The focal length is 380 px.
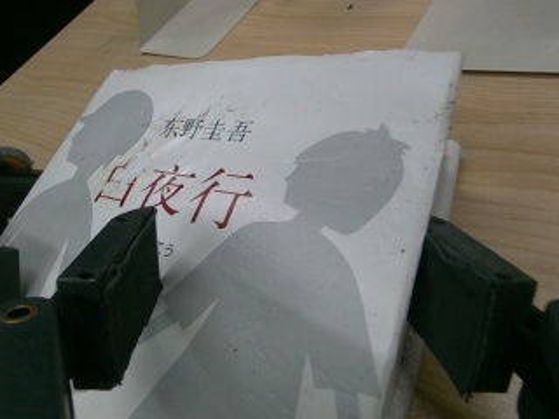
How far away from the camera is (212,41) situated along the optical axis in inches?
11.00

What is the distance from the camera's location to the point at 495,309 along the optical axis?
6.3 centimetres

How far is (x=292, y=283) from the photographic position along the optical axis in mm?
78

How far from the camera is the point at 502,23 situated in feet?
0.59

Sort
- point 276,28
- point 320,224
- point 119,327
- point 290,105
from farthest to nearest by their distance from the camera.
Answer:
point 276,28
point 290,105
point 320,224
point 119,327

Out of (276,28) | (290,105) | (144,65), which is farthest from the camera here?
(144,65)

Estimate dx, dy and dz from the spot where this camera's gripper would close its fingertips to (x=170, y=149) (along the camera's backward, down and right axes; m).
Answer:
(-0.004, -0.025, -0.032)

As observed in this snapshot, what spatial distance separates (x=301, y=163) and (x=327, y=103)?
0.81 inches

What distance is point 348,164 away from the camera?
9.0cm

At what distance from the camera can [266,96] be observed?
113 mm

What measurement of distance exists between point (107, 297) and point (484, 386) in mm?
64

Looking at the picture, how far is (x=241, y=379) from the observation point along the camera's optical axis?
0.235 ft

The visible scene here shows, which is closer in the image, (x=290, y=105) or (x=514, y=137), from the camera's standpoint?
(x=290, y=105)

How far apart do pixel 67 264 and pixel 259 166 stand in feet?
0.20

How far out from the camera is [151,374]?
0.254 ft

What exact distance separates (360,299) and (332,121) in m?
0.05

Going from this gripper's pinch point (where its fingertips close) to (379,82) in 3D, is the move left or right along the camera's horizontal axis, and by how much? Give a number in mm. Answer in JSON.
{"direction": "right", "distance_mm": 28}

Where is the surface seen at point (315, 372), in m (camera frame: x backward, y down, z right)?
(-0.069, 0.029, 0.006)

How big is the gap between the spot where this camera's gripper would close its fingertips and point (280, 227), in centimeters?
2.7

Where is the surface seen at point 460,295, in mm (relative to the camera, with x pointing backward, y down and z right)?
(-69, 15, 31)

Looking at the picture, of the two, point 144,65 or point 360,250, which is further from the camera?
point 144,65

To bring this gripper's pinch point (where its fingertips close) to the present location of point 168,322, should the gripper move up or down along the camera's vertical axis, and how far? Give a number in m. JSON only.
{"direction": "down", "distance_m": 0.019}

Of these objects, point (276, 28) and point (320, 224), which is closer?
point (320, 224)

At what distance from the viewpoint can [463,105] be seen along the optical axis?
16.3 centimetres

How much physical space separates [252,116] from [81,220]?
63 millimetres

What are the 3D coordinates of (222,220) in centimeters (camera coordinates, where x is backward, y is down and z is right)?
(-9.2, 0.3, -1.4)

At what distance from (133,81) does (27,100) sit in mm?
284
